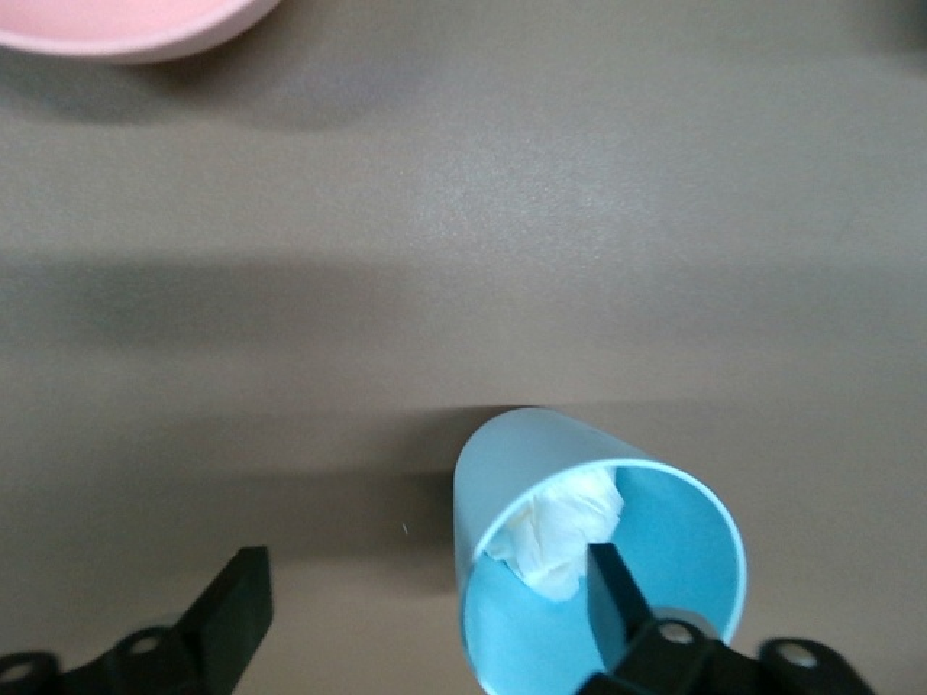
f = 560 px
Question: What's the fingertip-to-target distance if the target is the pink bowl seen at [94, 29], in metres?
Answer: 0.169

